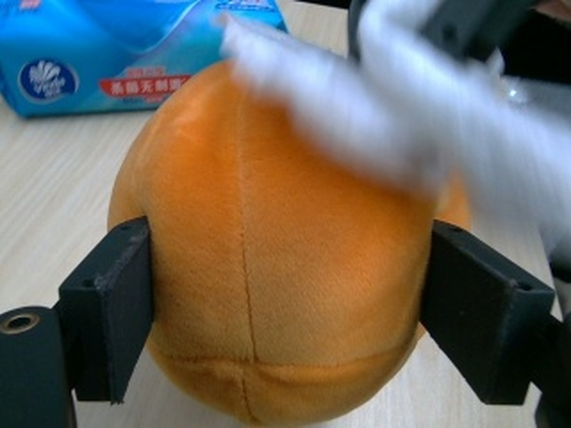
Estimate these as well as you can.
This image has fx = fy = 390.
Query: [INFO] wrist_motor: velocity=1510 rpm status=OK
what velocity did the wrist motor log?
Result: The wrist motor logged 1510 rpm.
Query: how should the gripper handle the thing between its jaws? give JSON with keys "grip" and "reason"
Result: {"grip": "close gently and stop once it's held", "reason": "it's soft and will squash under force"}
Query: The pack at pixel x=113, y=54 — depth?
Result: around 23.4 centimetres
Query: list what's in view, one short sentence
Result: There's an orange plush object between two black gripper fingers, a blue pack behind it, and a blurry white and black thing at the upper right, all over a light wood-look surface.
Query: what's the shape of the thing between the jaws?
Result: Rounded, roughly like a ball
